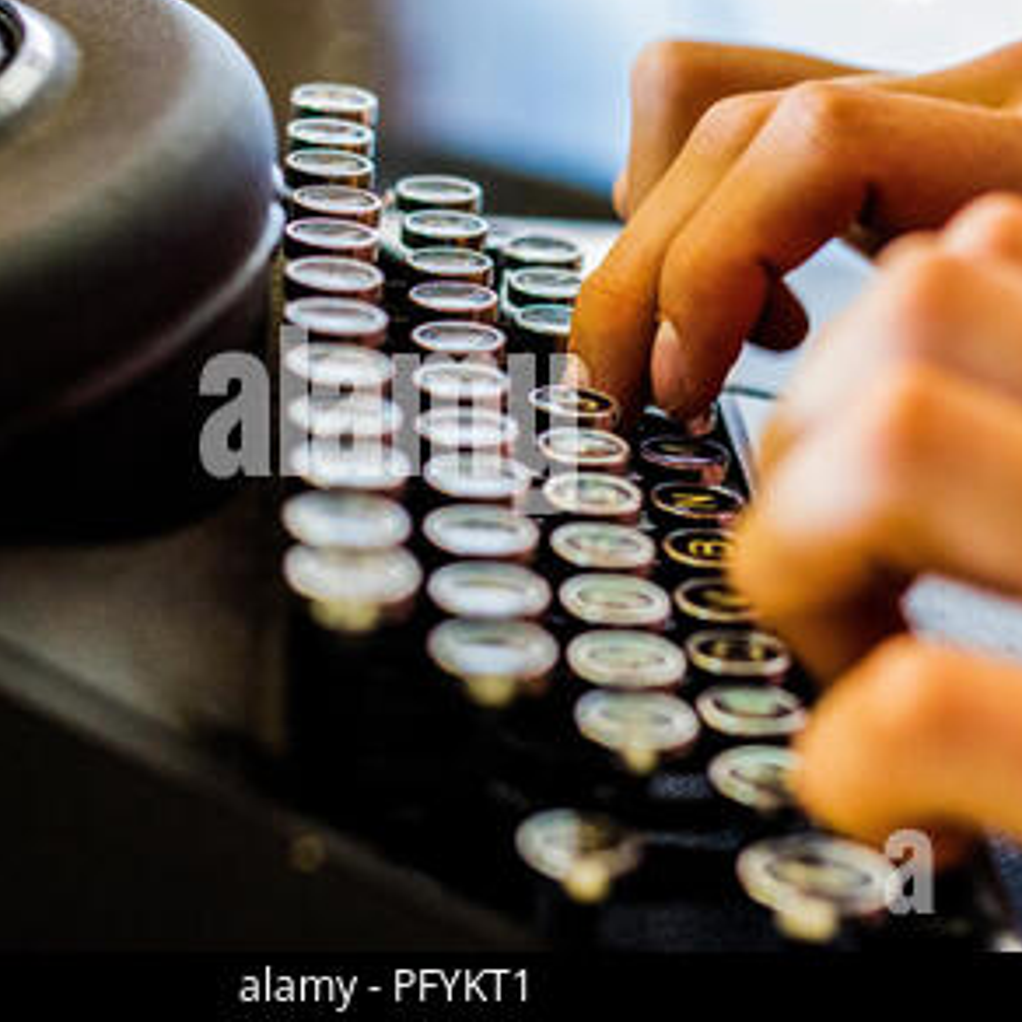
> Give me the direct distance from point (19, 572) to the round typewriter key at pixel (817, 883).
0.08 m.
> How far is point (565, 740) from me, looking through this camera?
0.29 m.
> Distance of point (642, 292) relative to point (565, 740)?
0.07 m.
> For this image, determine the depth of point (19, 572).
0.26 m.
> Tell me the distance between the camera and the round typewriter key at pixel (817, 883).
0.27 m.
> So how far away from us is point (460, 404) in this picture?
0.32 m.
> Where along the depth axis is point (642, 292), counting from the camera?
0.34 m.
